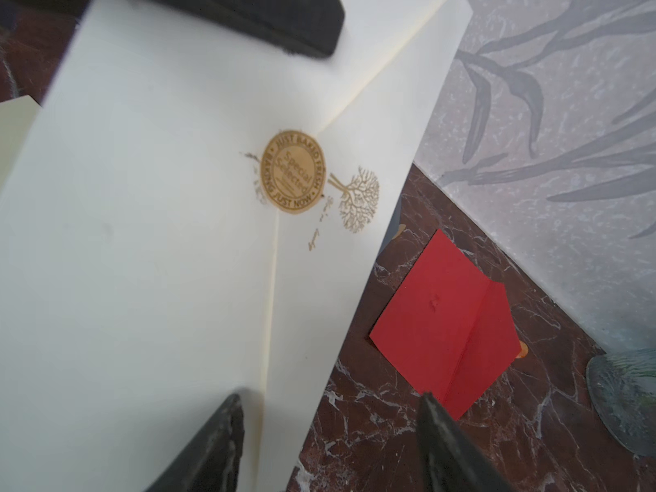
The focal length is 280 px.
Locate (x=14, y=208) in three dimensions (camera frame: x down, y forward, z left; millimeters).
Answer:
(-8, 62, 70)

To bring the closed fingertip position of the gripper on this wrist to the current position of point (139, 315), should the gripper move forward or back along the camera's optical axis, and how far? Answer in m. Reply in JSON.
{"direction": "back", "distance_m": 0.017}

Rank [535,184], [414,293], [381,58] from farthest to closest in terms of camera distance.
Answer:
[535,184]
[414,293]
[381,58]

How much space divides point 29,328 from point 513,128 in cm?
53.2

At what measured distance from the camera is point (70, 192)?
66mm

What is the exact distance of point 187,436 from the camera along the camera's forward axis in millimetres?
86

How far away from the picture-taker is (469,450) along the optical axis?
68 millimetres

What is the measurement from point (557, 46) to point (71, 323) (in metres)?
0.518

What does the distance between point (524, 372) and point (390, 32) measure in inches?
17.08

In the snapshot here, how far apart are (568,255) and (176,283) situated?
591mm

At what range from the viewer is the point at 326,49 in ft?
0.296

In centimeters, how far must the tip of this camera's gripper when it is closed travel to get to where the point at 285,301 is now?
3.7

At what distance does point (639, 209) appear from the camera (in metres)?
0.385

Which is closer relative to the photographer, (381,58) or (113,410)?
(113,410)

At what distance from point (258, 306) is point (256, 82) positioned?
67mm

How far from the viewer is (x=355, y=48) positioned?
0.104 metres

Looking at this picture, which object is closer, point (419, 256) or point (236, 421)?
point (236, 421)

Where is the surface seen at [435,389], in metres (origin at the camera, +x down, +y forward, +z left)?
(0.152, 0.312, -0.121)

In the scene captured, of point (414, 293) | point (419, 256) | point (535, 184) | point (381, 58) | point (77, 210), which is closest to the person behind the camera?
point (77, 210)

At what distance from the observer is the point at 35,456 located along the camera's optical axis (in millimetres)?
69

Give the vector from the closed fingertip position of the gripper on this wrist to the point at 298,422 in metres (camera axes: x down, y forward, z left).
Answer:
(0.012, 0.011, 0.012)

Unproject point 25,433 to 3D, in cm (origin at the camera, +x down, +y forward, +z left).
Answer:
(4.3, 6.8, 7.5)

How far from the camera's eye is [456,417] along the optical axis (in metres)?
0.294

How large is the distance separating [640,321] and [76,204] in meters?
0.707

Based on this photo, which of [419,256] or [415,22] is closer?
[415,22]

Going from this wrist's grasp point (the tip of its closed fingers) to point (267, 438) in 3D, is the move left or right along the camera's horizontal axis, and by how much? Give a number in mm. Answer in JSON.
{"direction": "left", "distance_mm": 23}

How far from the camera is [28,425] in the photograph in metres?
0.068
